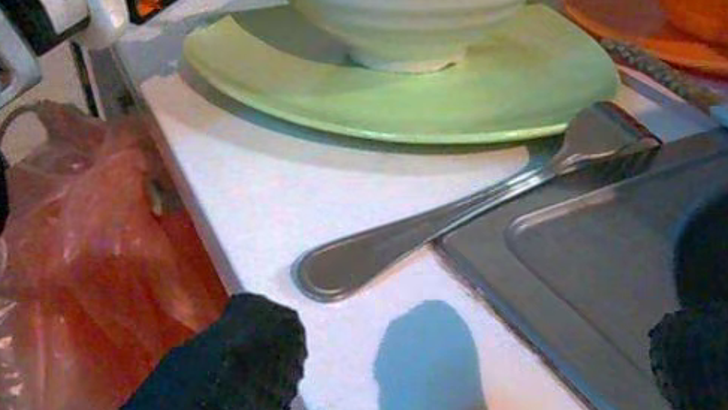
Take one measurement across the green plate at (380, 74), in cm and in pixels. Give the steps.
Physical size ~ 20.9 cm
Opposite edges: (199, 77), (616, 72)
Size in the image = sqrt((616 - 199)**2 + (77 - 72)**2) = 417 px
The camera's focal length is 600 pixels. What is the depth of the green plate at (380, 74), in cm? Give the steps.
Distance from the camera = focal length * physical size / size in the image = 600 * 20.9 / 417 = 30.1 cm
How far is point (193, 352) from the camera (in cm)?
7.7
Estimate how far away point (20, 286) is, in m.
0.387
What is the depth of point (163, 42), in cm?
36.8
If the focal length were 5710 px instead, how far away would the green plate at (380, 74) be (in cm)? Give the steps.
Distance from the camera = focal length * physical size / size in the image = 5710 * 20.9 / 417 = 286.2 cm
